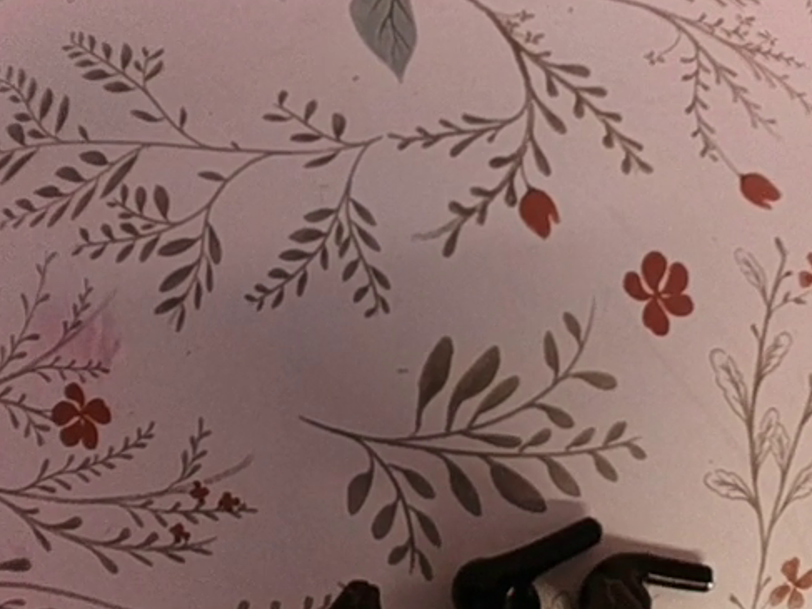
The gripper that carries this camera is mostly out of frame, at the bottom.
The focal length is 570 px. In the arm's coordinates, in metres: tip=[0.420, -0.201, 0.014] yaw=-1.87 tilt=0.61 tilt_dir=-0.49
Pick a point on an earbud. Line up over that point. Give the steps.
Earbud: pixel (494, 593)
Where the gripper would land: (478, 587)
Offset right in the picture: about 0.003 m
Offset up in the picture: about -0.001 m
Picture right, in the arm's axes = (cos(yaw), sin(yaw)) = (cos(-1.87), sin(-1.87)) = (-0.295, -0.956)
Picture up, in the arm's axes = (-sin(yaw), cos(yaw)) = (0.956, -0.295)
Move = offset right * picture right + offset up * picture up = 0.003 * (-0.295, -0.956) + (-0.001) * (0.956, -0.295) = (-0.002, -0.003) m
Goal = tip + move = (0.420, -0.201) + (-0.002, -0.003) = (0.418, -0.204) m
Length of the move = sqrt((-0.002)^2 + (-0.003)^2) = 0.004 m
Lined up to begin with (within 0.02 m)? 0.004 < 0.02, so yes
